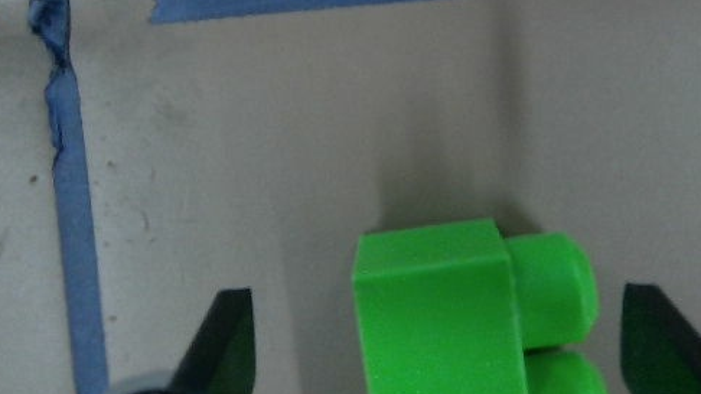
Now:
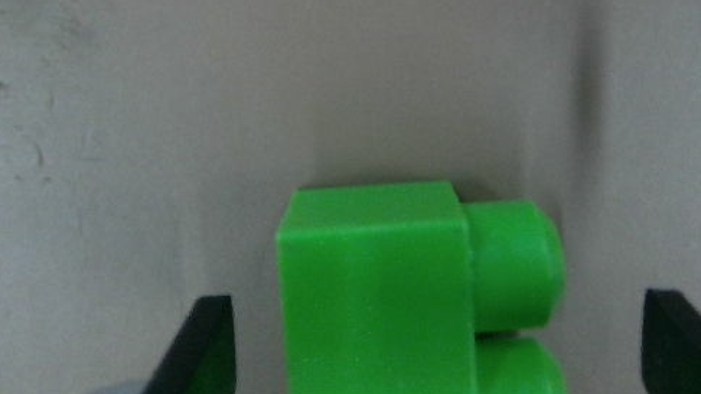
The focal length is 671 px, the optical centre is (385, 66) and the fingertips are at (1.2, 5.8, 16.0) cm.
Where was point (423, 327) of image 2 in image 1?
[479, 347]
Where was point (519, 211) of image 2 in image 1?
[553, 242]
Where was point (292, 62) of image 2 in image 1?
[350, 126]
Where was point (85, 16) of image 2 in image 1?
[176, 101]
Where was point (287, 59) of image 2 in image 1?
[346, 124]
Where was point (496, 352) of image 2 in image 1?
[544, 366]
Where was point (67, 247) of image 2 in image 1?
[172, 296]
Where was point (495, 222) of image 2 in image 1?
[533, 253]
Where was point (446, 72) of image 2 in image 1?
[482, 124]
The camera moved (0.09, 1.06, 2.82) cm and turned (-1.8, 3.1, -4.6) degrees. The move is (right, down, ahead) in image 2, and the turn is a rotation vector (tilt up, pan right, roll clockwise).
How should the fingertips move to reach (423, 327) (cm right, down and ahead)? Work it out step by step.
Match in image 1: (479, 347)
Lens distortion: small
Corrected for the turn = (479, 347) rotated by (1.8, -3.1, 4.6) degrees = (420, 326)
Parallax in x = 420 − 423 = -3 px, too small to triangulate
Depth by eye ≈ 13.1 cm
Right of the camera = (x − centre x) × depth / focal length = (423 − 385) × 13.1 / 671 = 0.7 cm
Down from the camera = (y − centre y) × depth / focal length = (327 − 66) × 13.1 / 671 = 5.1 cm
From the fingertips = (right, down, depth) − fingertips = (0.7, 5.1, 13.1) − (1.2, 5.8, 16.0) = (-0.5, -0.7, -2.9) cm
Between the fingers? maybe
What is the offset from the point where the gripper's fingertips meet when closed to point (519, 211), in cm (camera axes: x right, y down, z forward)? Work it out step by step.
Match in image 1: (553, 242)
Lens distortion: small
Corrected for the turn = (553, 242) rotated by (1.8, -3.1, 4.6) degrees = (500, 229)
Parallax in x = 500 − 519 = -19 px
Pixels from centre = 500 − 385 = 115 px
Depth = (focal length × move right − pixels from centre × move ahead) / parallax = (671 × 0.09 − 115 × 2.82) / (-19) = (60.39 − 324.3) / (-19) = -263.91 / (-19) = 13.9 cm
Right of the camera = (x − centre x) × depth / focal length = (519 − 385) × 13.9 / 671 = 2.8 cm
Down from the camera = (y − centre y) × depth / focal length = (211 − 66) × 13.9 / 671 = 3.0 cm
From the fingertips = (right, down, depth) − fingertips = (2.8, 3.0, 13.9) − (1.2, 5.8, 16.0) = (1.6, -2.8, -2.1) cm
Between the fingers? no
